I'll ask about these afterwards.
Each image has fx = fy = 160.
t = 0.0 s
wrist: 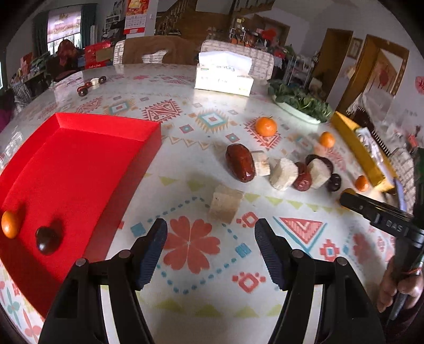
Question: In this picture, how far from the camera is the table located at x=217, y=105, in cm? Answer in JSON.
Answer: {"answer_cm": 30.6}

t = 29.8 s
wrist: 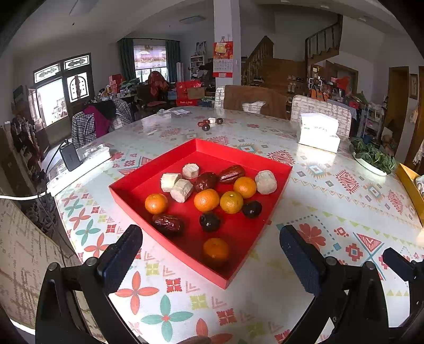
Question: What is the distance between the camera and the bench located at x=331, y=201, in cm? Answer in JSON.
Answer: {"answer_cm": 24.1}

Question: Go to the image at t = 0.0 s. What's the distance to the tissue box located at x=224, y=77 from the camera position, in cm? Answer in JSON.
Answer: {"answer_cm": 32.4}

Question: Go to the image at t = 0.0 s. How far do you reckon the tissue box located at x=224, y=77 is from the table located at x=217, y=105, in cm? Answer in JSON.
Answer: {"answer_cm": 9.3}

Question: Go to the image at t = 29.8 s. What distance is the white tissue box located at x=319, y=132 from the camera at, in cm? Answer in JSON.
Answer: {"answer_cm": 39.6}

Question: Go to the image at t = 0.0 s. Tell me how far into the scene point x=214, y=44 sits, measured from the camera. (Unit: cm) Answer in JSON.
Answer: {"answer_cm": 63.4}

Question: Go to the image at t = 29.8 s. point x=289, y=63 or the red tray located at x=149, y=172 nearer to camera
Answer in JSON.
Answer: {"answer": "red tray located at x=149, y=172"}

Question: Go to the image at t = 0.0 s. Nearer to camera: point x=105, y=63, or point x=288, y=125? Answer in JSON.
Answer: {"answer": "point x=288, y=125"}

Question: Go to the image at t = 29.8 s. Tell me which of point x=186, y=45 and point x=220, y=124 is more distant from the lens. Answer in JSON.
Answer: {"answer": "point x=186, y=45"}

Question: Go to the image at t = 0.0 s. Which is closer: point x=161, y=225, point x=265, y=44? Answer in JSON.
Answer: {"answer": "point x=161, y=225"}

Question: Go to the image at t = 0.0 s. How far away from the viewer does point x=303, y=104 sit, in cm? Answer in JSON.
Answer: {"answer_cm": 34.3}

